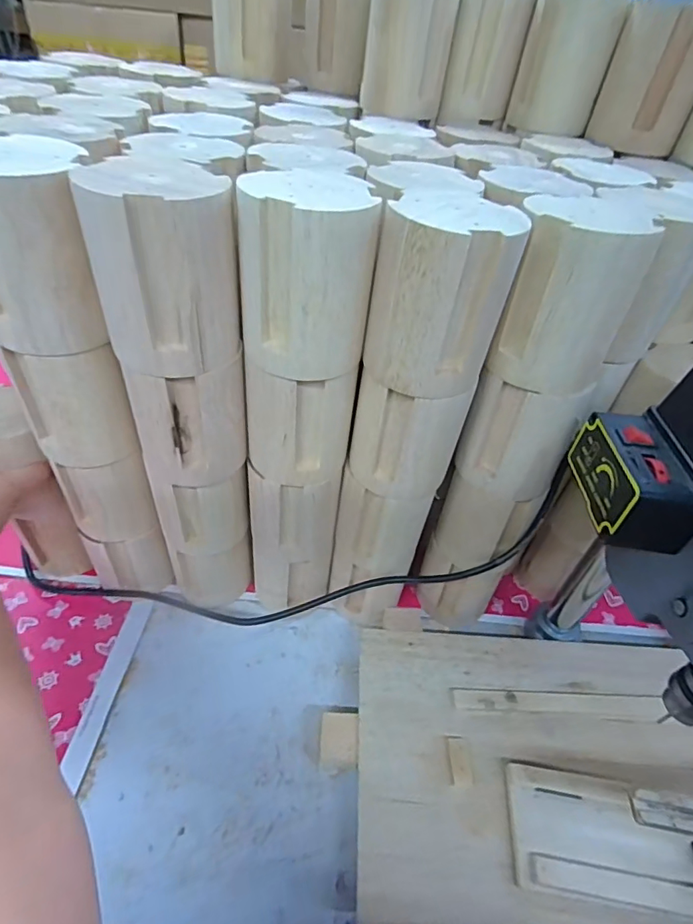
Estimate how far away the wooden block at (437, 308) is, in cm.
28.6
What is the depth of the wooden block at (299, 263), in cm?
28.5
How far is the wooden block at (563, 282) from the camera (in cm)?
30.4
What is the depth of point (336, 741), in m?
0.392
